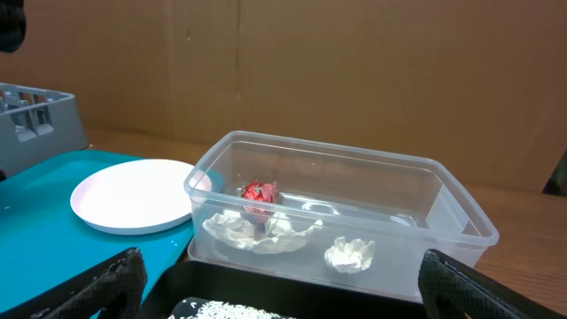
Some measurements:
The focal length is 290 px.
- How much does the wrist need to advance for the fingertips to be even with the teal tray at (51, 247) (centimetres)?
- Roughly 18.3 centimetres.
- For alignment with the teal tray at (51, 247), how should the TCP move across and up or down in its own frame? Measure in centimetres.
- You'd move 26.7 centimetres to the left and 16.0 centimetres down.
